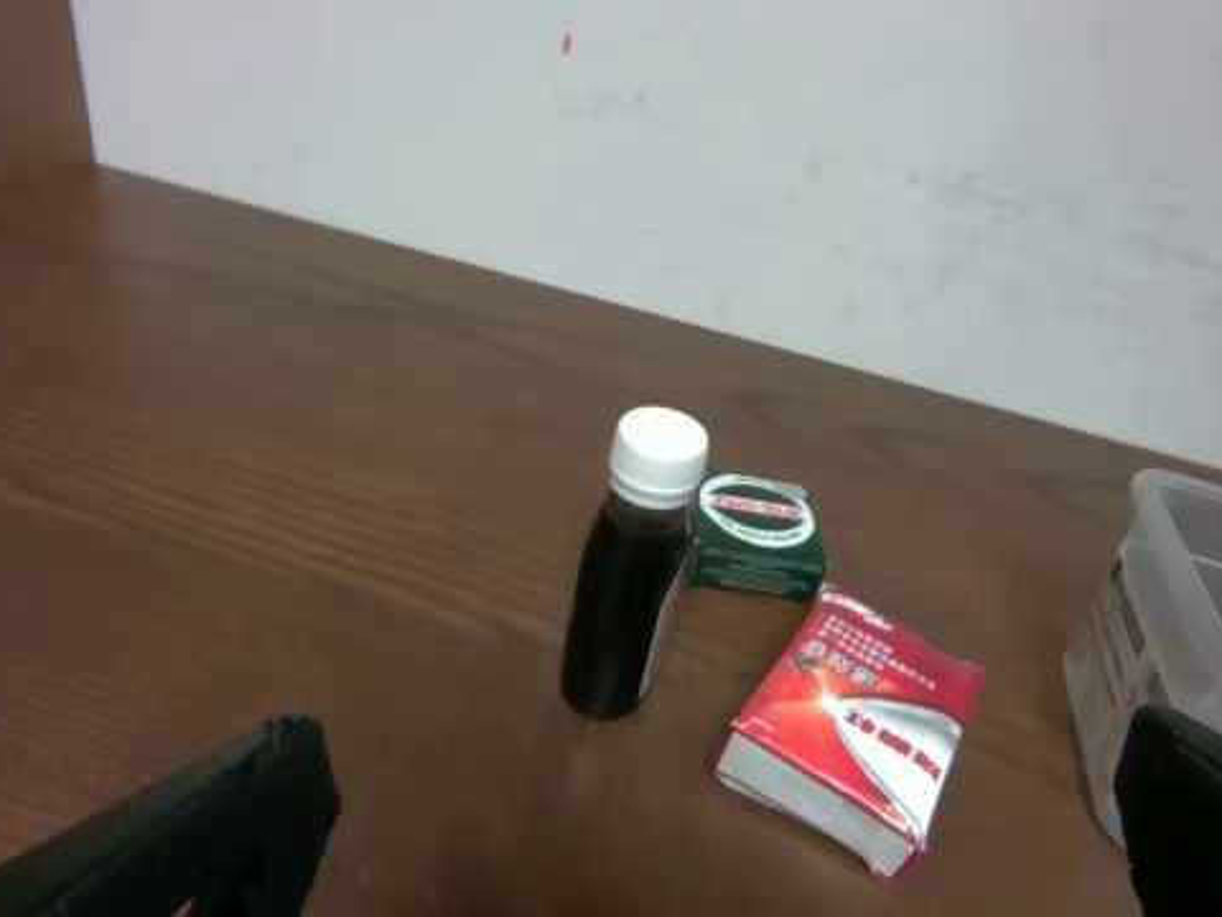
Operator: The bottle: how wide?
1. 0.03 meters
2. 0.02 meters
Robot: 1
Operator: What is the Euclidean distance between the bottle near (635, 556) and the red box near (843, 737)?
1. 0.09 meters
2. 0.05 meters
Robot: 1
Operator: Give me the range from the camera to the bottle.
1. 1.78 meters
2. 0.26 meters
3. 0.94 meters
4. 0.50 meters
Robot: 2
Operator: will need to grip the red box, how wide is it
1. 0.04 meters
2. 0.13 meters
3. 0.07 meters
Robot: 3
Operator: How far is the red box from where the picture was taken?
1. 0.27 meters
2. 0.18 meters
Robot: 1
